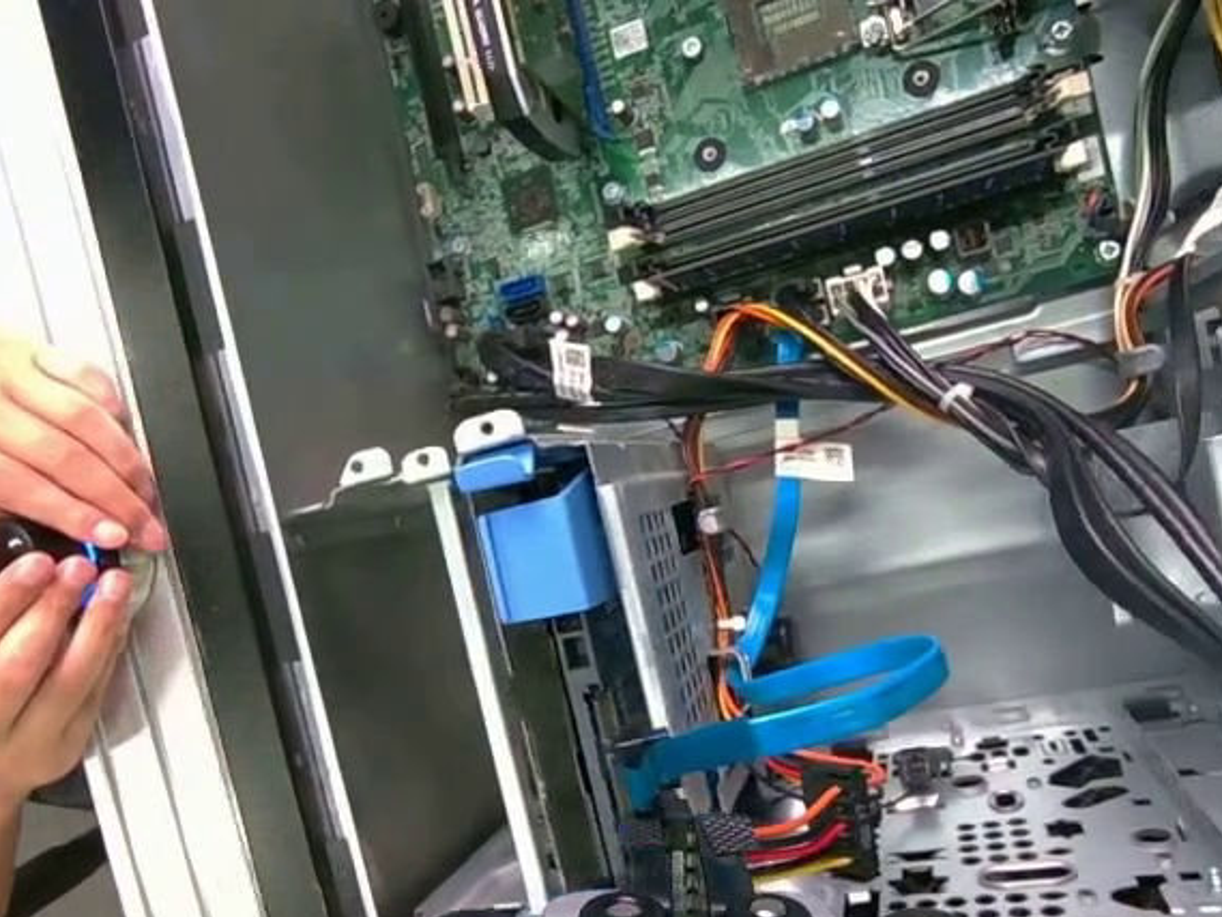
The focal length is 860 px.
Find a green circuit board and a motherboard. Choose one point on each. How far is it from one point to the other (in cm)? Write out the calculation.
Green circuit board: at (686, 80), depth ≈ 31.2 cm
Motherboard: at (634, 166), depth ≈ 32.1 cm
Gap across the image ≈ 3.4 cm
Depth gap = 32.1 − 31.2 = 0.9 cm
Distance = √(gap across the image² + depth gap²) = √(3.4² + 0.9²) = 3.5 cm
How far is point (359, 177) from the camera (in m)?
0.309
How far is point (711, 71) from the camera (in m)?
0.309
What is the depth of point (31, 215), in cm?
44.2
